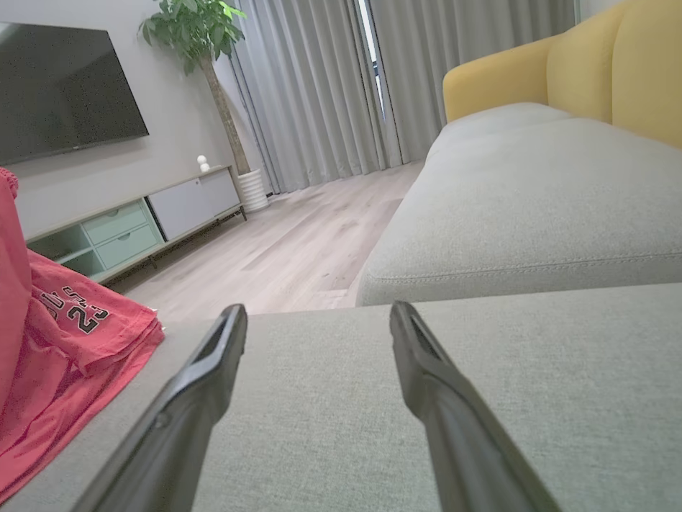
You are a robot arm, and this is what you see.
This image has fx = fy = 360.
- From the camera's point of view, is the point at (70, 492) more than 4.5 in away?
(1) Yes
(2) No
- 1
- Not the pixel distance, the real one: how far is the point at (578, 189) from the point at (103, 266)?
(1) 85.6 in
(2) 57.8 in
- 1
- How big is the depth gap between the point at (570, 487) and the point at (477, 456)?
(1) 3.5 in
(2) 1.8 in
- 1
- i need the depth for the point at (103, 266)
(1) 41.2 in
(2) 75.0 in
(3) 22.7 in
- 2
